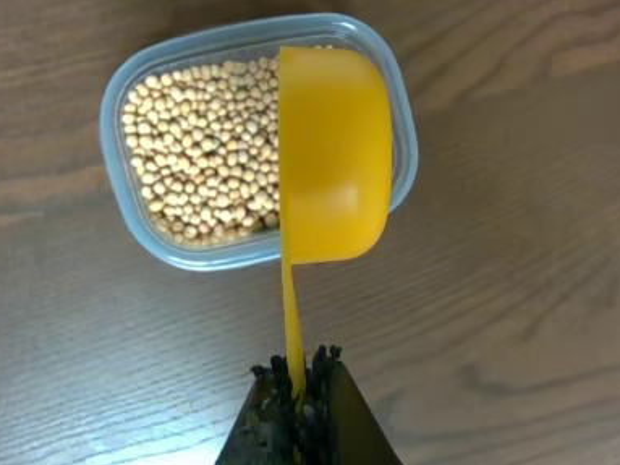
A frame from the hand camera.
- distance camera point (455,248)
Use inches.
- 14.9 inches
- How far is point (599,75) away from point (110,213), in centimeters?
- 37.1 centimeters
